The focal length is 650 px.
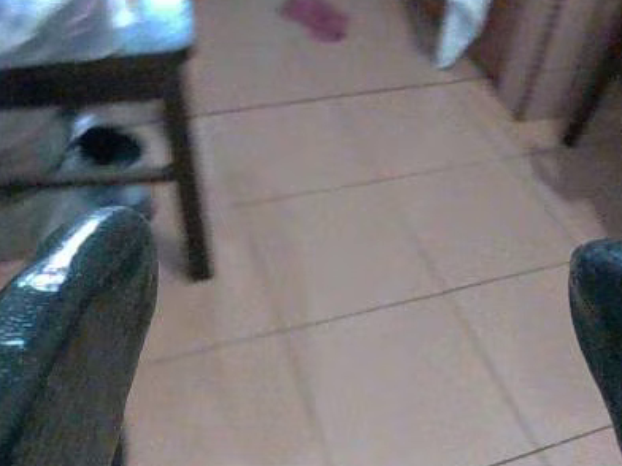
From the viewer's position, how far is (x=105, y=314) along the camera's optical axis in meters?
0.079

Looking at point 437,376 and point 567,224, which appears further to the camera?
point 567,224

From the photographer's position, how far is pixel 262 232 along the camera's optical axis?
3.527ft

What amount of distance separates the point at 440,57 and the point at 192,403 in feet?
3.139

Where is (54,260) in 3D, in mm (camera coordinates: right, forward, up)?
(-31, 78, -3)

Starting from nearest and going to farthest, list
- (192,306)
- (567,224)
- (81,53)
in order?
(81,53) < (192,306) < (567,224)

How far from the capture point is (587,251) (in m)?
0.097

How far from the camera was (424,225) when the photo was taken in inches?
43.74

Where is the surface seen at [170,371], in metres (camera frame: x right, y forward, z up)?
(-0.192, 0.897, -0.190)

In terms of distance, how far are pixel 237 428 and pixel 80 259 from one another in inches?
32.19

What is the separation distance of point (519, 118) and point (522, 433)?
2.320 ft

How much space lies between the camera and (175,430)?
0.847 meters

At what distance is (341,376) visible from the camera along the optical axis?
0.910m

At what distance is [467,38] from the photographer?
1401mm

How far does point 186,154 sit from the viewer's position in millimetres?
830

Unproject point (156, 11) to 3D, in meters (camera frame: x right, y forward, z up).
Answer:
(-0.184, 0.761, 0.264)

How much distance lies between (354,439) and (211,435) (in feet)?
0.608

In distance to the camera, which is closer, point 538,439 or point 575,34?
point 538,439

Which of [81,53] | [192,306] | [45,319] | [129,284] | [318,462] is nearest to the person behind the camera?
[45,319]

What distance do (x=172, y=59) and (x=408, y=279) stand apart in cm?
51.4

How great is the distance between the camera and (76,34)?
2.179ft

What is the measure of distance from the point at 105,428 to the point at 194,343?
2.839 ft

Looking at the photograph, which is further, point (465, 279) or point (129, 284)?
point (465, 279)
